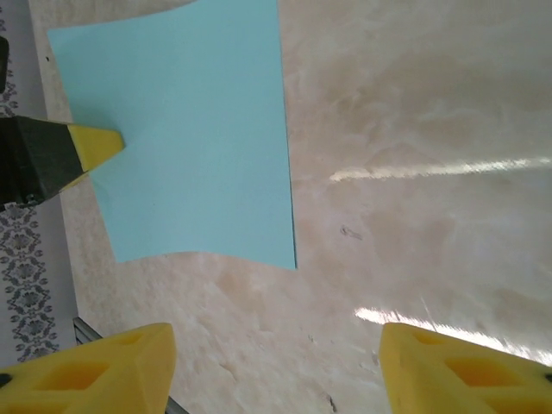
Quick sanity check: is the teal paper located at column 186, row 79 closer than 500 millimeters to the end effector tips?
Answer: yep
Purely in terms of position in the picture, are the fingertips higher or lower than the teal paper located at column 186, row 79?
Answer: lower
